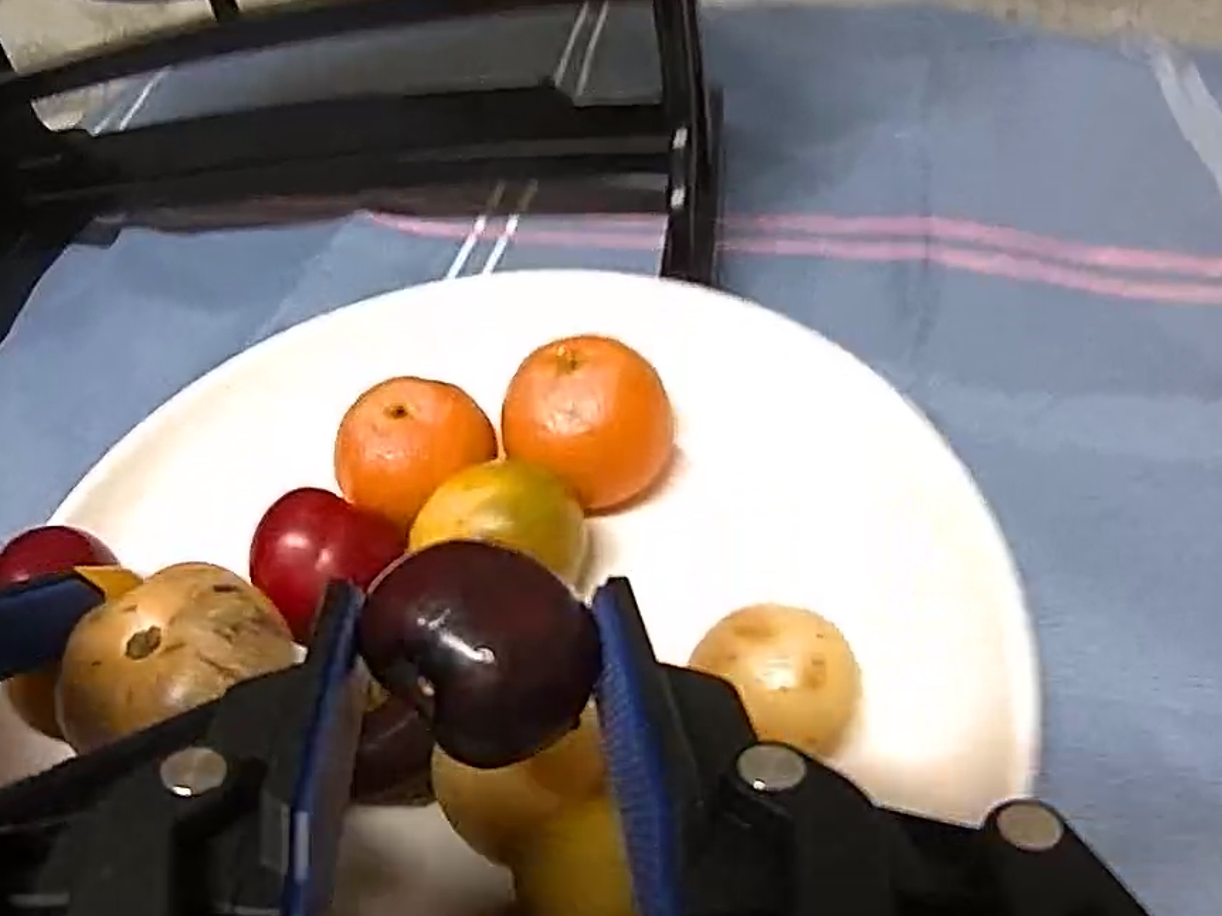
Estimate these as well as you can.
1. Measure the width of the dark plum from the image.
3.2 cm.
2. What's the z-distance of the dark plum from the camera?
10.6 cm.
